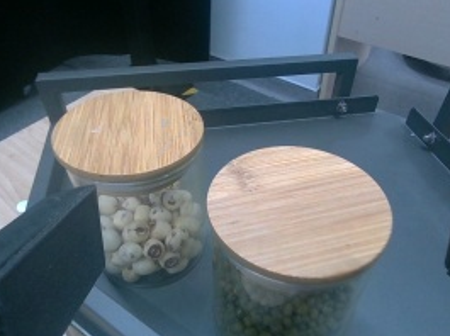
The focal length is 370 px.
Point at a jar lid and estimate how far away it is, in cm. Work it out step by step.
Position in the image: (301, 218)
Edges: (209, 214), (391, 214)
Size in pixels = 391 − 209 = 182 px
Real size ≈ 5.9 cm
Distance from the camera = focal length × real size ÷ size in pixels = 370 × 5.9 ÷ 182 = 12.0 cm
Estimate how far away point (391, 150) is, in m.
0.281
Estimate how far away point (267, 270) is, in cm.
10.4
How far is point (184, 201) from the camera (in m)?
0.161
